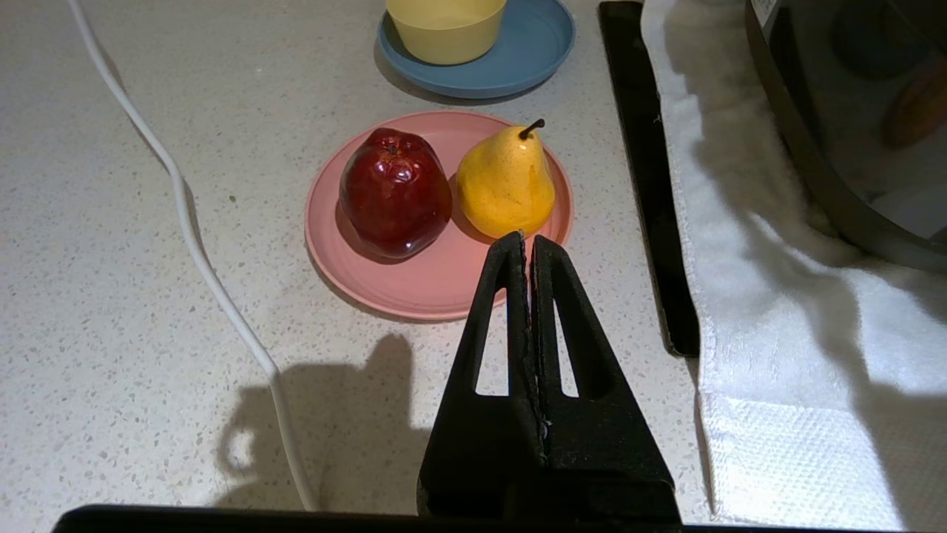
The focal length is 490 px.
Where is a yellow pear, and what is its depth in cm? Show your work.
Position in the image: (504, 180)
Edges: (457, 188), (549, 174)
Apparent size = sqrt((549 - 457)^2 + (188 - 174)^2) = 93 px
Actual size ≈ 6.5 cm
Distance from the camera = focal length * actual size / apparent size = 490 * 6.5 / 93 = 34.2 cm
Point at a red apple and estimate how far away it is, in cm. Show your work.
Position in the image: (396, 202)
Edges: (363, 143), (428, 244)
Apparent size = sqrt((428 - 363)^2 + (244 - 143)^2) = 120 px
Actual size ≈ 7.8 cm
Distance from the camera = focal length * actual size / apparent size = 490 * 7.8 / 120 = 31.9 cm
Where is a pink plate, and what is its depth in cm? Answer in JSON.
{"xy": [422, 287], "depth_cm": 34.2}
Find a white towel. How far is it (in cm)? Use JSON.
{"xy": [823, 387], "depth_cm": 30.2}
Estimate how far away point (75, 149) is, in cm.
42.5
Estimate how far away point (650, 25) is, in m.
0.51
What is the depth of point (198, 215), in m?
0.39
